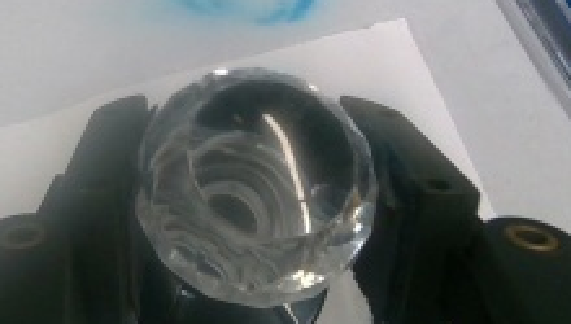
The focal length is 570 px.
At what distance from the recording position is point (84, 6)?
154mm

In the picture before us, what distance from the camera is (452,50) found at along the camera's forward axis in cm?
17.8

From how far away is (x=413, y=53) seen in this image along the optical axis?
0.570 ft

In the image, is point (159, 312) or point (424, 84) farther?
point (424, 84)

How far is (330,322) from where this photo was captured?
0.456 feet

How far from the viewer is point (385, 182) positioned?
0.288ft

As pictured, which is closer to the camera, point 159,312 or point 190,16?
point 159,312

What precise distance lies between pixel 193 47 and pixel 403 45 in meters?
0.063

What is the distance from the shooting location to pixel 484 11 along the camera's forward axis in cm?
18.6

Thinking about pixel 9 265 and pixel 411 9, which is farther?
pixel 411 9

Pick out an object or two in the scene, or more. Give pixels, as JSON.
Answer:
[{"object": "clear faceted knob", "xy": [253, 185]}]

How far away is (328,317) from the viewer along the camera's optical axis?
5.49 inches

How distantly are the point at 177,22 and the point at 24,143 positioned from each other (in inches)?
2.20

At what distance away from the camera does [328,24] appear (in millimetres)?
171

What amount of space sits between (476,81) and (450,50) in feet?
0.039

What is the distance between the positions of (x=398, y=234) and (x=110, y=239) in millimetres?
40

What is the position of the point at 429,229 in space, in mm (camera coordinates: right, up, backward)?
(19, -9, -81)

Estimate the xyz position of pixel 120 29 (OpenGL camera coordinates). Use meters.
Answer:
(-0.047, 0.038, -0.154)
